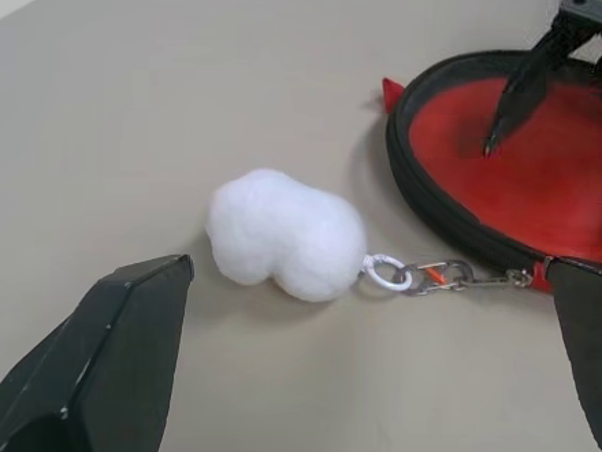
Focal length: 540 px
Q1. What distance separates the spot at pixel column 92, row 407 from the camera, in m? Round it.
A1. About 0.06 m.

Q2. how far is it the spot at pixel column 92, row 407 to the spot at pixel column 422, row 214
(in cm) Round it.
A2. The distance is about 19 cm.

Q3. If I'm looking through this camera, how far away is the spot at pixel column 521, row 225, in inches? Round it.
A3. The spot at pixel column 521, row 225 sits about 9 in away.

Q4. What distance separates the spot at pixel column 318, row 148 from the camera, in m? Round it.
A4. Looks like 0.27 m.

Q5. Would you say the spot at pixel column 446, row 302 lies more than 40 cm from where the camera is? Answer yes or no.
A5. No

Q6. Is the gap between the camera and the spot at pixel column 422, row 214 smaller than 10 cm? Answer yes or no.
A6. No

